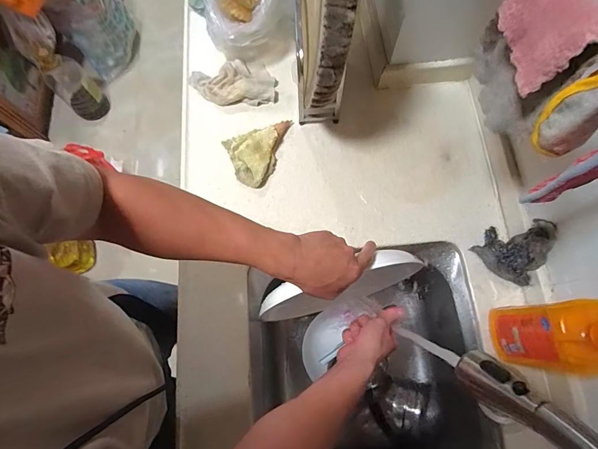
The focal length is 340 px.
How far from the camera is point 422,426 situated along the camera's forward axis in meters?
0.709

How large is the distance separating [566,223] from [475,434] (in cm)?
43.9

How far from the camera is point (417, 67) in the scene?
684mm

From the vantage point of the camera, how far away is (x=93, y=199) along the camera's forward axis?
318 millimetres

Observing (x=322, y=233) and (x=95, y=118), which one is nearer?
(x=322, y=233)

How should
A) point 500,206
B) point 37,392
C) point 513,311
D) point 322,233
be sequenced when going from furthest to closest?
point 500,206 → point 513,311 → point 322,233 → point 37,392

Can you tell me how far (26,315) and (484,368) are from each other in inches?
15.29

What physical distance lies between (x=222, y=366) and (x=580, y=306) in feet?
1.709

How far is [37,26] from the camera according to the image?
1.417 m

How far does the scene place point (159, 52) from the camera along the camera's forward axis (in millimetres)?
1822

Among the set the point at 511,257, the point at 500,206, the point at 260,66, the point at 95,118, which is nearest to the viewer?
the point at 511,257

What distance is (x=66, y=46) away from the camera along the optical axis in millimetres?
1792

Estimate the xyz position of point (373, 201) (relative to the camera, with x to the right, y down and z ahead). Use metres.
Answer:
(0.142, -0.044, 0.650)

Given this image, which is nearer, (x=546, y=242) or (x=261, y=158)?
(x=546, y=242)

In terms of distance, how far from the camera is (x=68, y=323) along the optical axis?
0.273 metres

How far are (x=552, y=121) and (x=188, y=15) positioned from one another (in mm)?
787

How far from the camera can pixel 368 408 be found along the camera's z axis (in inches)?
26.94

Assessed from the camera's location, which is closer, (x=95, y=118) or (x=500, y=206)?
(x=500, y=206)

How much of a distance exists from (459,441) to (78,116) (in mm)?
1903

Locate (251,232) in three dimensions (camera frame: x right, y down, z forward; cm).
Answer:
(-5.5, 0.9, 39.5)

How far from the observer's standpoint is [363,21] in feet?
2.442

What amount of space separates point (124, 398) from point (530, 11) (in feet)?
1.735

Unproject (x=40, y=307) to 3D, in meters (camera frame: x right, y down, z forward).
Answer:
(-0.187, 0.060, 0.246)
